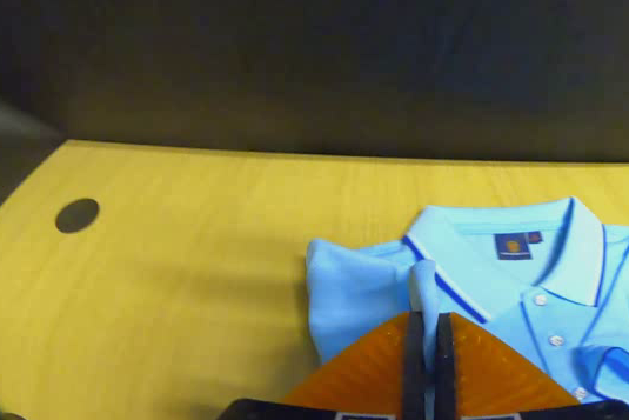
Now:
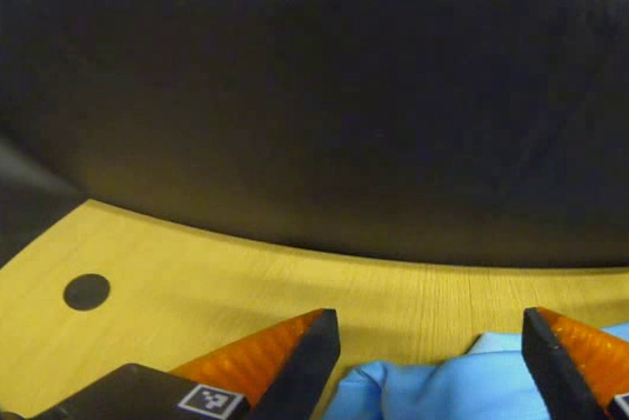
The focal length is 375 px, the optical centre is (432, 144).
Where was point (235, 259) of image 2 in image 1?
[210, 169]
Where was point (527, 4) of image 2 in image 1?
out of view
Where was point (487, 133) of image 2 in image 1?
[414, 31]
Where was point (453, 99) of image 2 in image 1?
[387, 4]
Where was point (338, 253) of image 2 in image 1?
[298, 156]
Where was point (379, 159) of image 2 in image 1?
[333, 56]
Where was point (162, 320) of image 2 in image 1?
[149, 228]
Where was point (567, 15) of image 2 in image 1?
out of view
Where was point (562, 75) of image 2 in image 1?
out of view
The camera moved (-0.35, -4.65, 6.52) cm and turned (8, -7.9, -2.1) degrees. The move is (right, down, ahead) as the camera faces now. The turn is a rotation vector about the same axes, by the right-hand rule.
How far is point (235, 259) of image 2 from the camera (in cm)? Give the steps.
Same point in image 1: (210, 169)
Lens distortion: too large to triangulate
Estimated depth ≈ 28.7 cm
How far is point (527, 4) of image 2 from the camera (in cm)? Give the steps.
Same point in image 1: out of view, so can't triangulate
Estimated depth ≈ 14.5 cm
